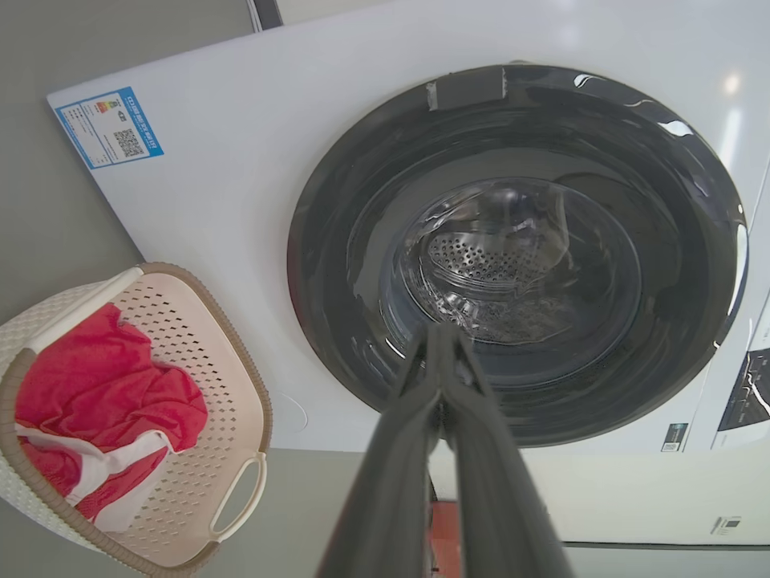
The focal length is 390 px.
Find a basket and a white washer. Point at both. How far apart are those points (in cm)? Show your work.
Basket: pixel (169, 543), depth ≈ 41.2 cm
White washer: pixel (241, 109), depth ≈ 37.2 cm
Offset across the image ≈ 46.6 cm
Depth offset = 41.2 - 37.2 = 4.0 cm
Total distance = sqrt(offset across the image^2 + depth offset^2) = sqrt(46.6^2 + 4.0^2) = 46.8 cm
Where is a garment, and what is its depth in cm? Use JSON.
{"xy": [109, 408], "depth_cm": 40.5}
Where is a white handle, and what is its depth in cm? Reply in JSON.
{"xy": [219, 536], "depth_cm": 42.4}
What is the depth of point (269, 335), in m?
0.54
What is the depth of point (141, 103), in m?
0.38
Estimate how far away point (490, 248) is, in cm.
48.2
